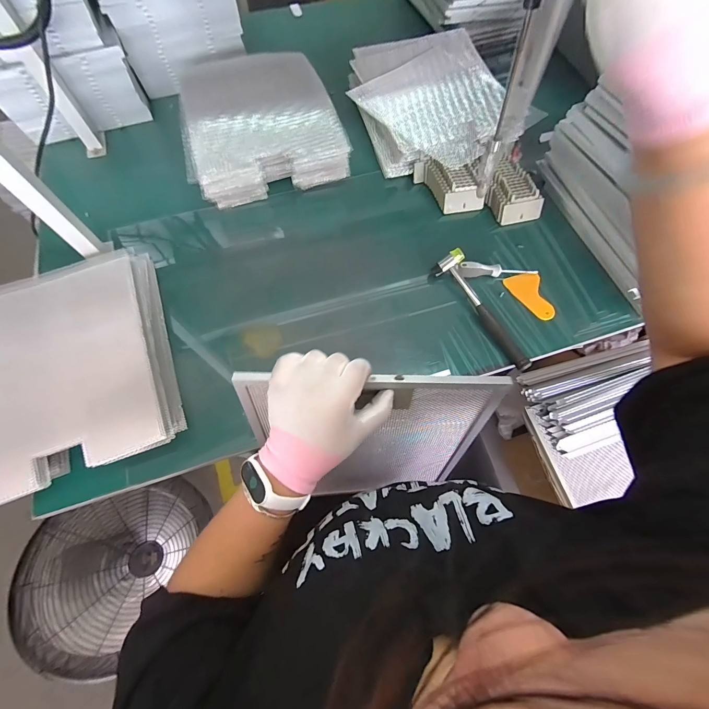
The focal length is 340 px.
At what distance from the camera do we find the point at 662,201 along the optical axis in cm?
22.5

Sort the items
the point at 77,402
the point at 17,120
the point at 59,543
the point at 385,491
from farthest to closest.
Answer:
the point at 59,543 → the point at 17,120 → the point at 77,402 → the point at 385,491

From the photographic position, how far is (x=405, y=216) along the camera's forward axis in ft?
2.678

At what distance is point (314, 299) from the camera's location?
1.019 meters

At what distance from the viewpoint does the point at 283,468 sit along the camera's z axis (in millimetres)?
311

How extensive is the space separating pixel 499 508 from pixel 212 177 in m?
0.664

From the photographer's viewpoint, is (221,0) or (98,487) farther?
(221,0)

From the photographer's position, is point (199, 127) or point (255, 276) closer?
point (199, 127)

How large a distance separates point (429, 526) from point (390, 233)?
722 mm

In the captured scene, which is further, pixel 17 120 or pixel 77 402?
pixel 17 120

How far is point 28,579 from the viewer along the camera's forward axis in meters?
0.725

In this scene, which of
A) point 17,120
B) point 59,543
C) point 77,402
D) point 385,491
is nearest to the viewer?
point 385,491

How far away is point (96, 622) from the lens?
74.3 centimetres

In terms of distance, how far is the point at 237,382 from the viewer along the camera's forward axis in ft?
1.105

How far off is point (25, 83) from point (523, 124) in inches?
38.10

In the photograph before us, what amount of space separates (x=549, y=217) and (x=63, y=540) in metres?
1.299

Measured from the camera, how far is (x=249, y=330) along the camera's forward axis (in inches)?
41.33

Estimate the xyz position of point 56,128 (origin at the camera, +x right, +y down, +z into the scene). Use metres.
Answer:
(-0.625, -0.474, 0.705)

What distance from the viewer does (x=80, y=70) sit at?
2.151 ft

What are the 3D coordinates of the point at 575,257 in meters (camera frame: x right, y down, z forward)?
(0.453, -0.200, 0.689)

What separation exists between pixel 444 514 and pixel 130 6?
40.77 inches

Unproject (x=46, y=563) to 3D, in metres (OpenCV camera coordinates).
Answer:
(-0.688, 0.465, 0.750)

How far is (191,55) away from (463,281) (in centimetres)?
79.1
